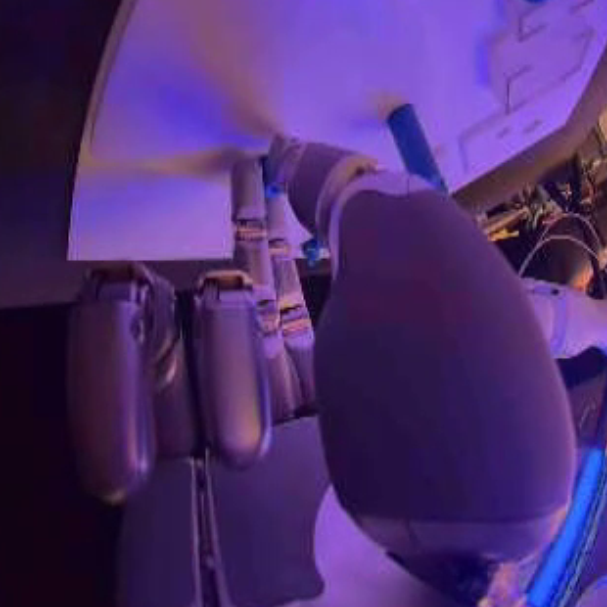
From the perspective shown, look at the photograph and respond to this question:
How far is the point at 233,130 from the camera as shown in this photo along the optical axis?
4.34 inches

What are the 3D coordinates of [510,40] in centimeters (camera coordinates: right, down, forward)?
(10.6, -10.9, 8.0)

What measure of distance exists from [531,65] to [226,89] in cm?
16.3

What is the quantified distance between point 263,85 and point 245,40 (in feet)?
0.068

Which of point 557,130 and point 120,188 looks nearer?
point 120,188

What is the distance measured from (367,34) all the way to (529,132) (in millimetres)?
257

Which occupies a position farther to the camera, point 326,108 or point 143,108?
point 326,108

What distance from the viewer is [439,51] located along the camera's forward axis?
0.094m

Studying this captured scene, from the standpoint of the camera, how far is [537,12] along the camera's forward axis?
58 millimetres

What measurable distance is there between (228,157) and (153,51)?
0.064 metres

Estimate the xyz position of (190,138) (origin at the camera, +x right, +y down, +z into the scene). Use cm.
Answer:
(-5.3, -5.8, 10.5)

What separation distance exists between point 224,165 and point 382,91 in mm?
90

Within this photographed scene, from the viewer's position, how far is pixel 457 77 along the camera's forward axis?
0.366 ft

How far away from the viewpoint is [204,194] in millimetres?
148

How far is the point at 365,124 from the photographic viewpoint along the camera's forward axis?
0.134 metres

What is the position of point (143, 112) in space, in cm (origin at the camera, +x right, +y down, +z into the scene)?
(-6.5, -5.7, 8.3)

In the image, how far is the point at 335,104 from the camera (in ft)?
0.377

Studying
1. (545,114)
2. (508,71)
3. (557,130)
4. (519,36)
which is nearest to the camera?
(519,36)

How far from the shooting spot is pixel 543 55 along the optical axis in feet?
0.257

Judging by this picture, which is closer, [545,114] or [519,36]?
[519,36]

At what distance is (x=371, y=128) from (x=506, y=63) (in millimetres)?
88

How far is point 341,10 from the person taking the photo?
0.230ft

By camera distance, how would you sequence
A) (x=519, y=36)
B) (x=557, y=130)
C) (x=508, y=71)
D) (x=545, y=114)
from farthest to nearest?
(x=557, y=130) > (x=545, y=114) > (x=508, y=71) > (x=519, y=36)
